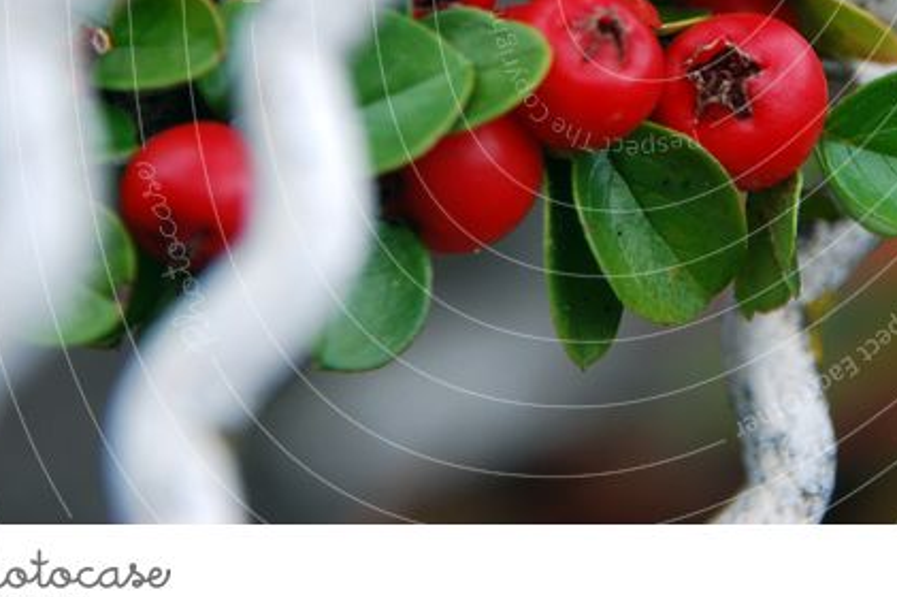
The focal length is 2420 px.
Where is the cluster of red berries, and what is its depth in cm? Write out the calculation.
Location: (567, 105)
Endpoints: (120, 207), (797, 35)
Span in pixels = sqrt((797 - 120)^2 + (207 - 35)^2) = 699 px
True span ≈ 2.9 cm
Depth = focal length * true span / span in pixels = 2420 * 2.9 / 699 = 10.0 cm
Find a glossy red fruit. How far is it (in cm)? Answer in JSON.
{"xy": [746, 94], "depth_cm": 9.8}
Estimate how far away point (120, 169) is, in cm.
10.0
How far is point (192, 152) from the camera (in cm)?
9.8
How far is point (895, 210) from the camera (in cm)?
10.4
